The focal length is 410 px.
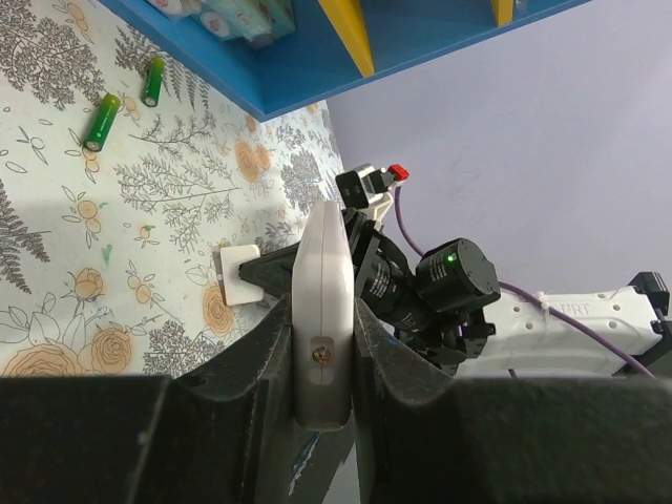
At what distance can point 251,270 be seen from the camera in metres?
0.340

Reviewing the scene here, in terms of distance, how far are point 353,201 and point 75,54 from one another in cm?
25.1

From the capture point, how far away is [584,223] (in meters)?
0.714

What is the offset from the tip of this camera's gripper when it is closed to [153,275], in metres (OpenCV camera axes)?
(-0.115, -0.005, 0.124)

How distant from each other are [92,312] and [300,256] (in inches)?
6.61

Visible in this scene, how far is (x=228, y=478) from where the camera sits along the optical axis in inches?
1.96

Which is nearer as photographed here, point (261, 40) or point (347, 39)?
point (347, 39)

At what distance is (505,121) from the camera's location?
72.5 cm

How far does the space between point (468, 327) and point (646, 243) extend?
473 mm

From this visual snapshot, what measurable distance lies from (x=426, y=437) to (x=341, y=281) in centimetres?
7.4

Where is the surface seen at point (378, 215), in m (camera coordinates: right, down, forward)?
(0.050, -0.039, 0.407)

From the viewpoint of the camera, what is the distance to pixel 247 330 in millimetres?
363

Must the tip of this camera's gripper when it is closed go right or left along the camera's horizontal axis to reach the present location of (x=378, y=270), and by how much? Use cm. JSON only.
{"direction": "right", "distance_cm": 4.9}

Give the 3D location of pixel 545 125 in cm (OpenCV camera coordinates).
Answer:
(37.8, -22.6, 70.7)

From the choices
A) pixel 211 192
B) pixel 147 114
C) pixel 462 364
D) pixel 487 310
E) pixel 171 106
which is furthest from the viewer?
pixel 462 364

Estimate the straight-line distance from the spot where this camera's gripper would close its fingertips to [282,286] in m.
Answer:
0.207

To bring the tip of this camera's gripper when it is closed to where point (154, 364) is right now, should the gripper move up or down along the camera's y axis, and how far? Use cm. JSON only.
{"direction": "down", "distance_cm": 5.1}

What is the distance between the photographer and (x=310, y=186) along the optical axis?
0.592 metres

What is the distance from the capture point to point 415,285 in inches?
15.87

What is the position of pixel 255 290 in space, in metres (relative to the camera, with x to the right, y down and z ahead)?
(-0.066, 0.032, 0.379)

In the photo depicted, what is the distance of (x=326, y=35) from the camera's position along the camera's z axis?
44.6 cm

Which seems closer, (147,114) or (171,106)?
(147,114)

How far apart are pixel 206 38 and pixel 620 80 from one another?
2.165 ft

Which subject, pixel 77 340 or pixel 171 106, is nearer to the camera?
pixel 77 340

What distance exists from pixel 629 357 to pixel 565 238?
1.092 ft

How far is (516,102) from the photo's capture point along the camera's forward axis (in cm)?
71.5

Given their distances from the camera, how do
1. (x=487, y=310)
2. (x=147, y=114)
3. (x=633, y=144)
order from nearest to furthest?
(x=147, y=114) → (x=487, y=310) → (x=633, y=144)
